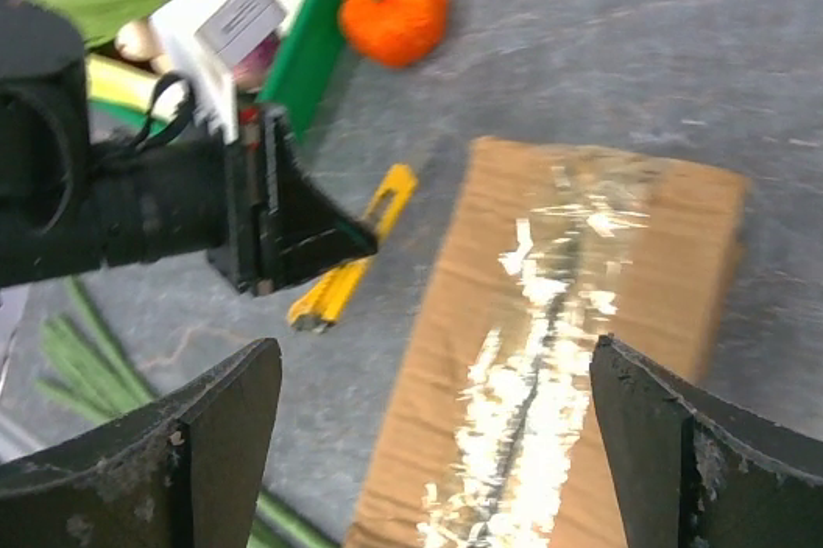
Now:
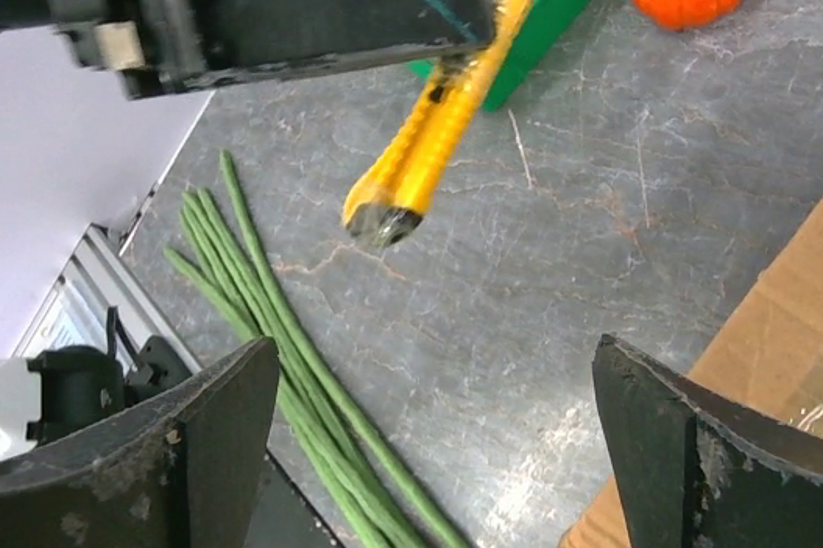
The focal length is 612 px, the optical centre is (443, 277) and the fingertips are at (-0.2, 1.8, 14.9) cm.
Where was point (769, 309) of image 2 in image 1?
[451, 278]
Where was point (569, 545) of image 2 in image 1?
[360, 517]
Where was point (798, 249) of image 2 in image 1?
[459, 226]
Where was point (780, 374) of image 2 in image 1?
[467, 325]
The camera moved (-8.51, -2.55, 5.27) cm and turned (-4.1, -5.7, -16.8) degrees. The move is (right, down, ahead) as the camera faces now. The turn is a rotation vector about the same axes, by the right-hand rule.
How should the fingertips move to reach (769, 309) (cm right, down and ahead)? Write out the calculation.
Same point in image 1: (451, 278)
Lens distortion: small
Without the rotation = (451, 278) rotated by (4.1, 5.7, 16.8) degrees = (517, 246)
Parallax in x = 517 - 769 = -252 px
Pixels from centre = 517 - 443 = 74 px
Depth = (focal length · move right - pixels from centre · move ahead) / parallax = (612 · (-8.51) - 74 · 5.27) / (-252) = (-5208.12 - 389.98) / (-252) = -5598.1 / (-252) = 22.2 cm
Right of the camera ≈ 12.0 cm
Down from the camera ≈ 1.1 cm
From the fingertips = (right, down, depth) - fingertips = (12.0, 1.1, 22.2) - (-0.2, 1.8, 14.9) = (12.2, -0.7, 7.3) cm
If I closed now, would that point be between the fingertips? no
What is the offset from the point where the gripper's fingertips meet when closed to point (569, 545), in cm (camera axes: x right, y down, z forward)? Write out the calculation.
Same point in image 1: (360, 517)
Lens distortion: small
Without the rotation = (360, 517) rotated by (4.1, 5.7, 16.8) degrees = (365, 442)
Parallax in x = 365 - 569 = -204 px
Pixels from centre = 365 - 443 = -78 px
Depth = (focal length · move right - pixels from centre · move ahead) / parallax = (612 · (-8.51) - (-78) · 5.27) / (-204) = (-5208.12 - (-411.06)) / (-204) = -4797.06 / (-204) = 23.5 cm
Right of the camera = (x - centre x) · depth / focal length = (569 - 443) · 23.5 / 612 = 4.8 cm
Down from the camera = (y - centre y) · depth / focal length = (545 - 277) · 23.5 / 612 = 10.3 cm
From the fingertips = (right, down, depth) - fingertips = (4.8, 10.3, 23.5) - (-0.2, 1.8, 14.9) = (5.0, 8.5, 8.6) cm
If I closed now, would that point be between the fingertips? no
